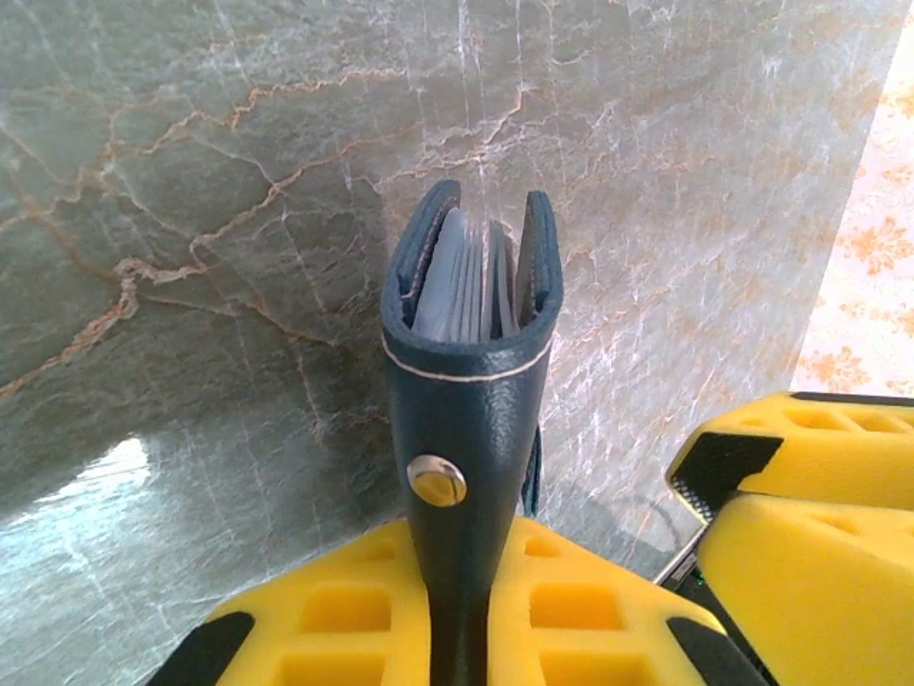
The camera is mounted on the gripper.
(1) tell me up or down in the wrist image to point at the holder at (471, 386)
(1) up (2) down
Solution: (1)
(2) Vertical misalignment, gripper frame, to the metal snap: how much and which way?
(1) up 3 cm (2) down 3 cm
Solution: (1)
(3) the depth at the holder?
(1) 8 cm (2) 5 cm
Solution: (2)
